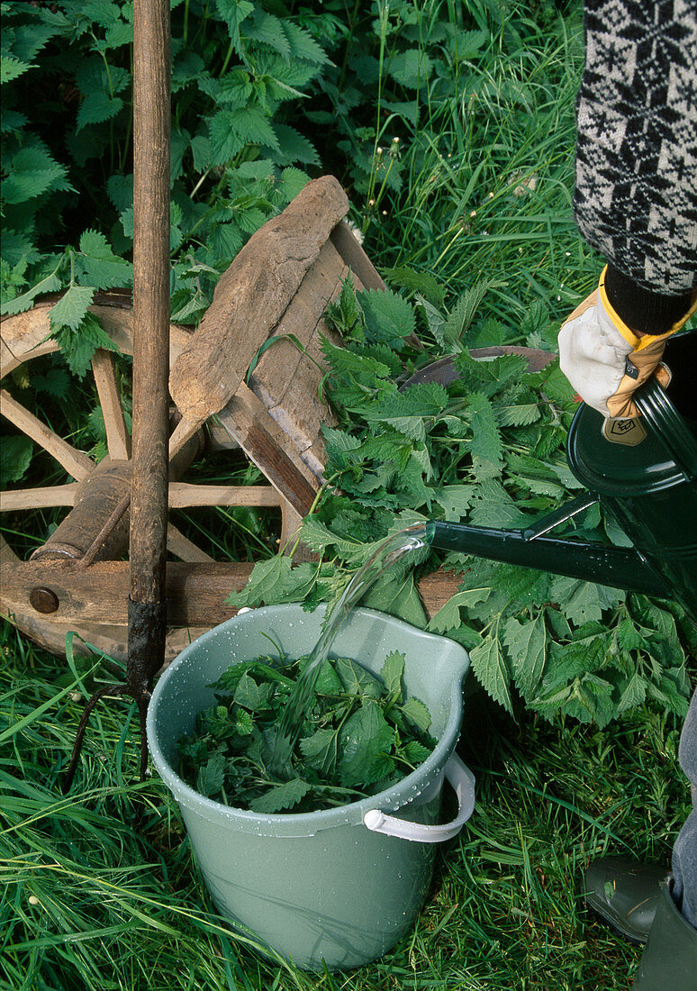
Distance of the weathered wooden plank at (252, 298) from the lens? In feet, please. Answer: 4.5 ft.
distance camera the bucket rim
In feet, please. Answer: 3.7 ft.
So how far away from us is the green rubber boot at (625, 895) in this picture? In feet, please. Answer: 4.3 ft.
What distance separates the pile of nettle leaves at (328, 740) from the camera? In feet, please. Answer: 4.3 ft.
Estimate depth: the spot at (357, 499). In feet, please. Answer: 4.5 ft.
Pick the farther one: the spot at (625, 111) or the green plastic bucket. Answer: The green plastic bucket.
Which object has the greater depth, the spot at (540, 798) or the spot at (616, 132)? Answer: The spot at (540, 798).
